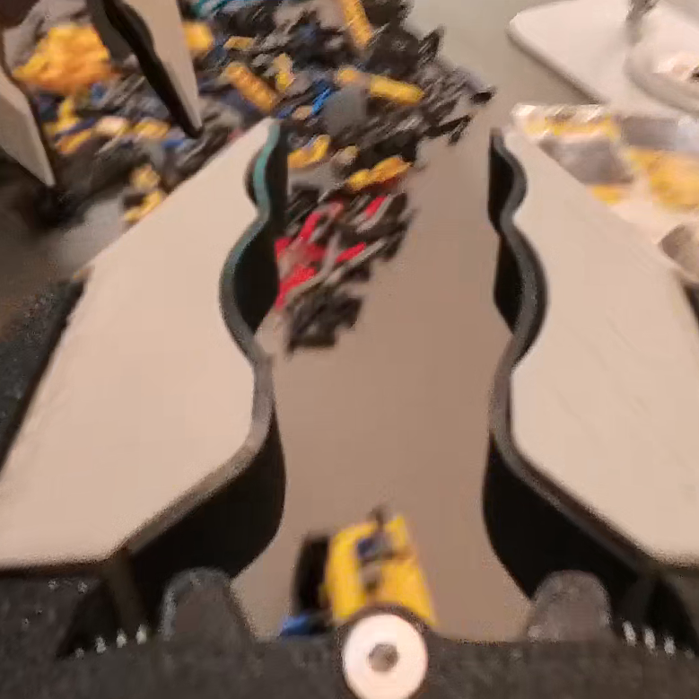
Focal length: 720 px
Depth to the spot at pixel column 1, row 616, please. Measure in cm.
6.6
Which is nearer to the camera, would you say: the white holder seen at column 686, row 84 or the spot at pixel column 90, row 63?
spot at pixel column 90, row 63
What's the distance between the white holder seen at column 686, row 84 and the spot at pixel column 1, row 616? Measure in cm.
50.6
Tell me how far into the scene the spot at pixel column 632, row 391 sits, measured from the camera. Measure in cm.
7.9
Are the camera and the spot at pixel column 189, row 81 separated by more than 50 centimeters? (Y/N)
N
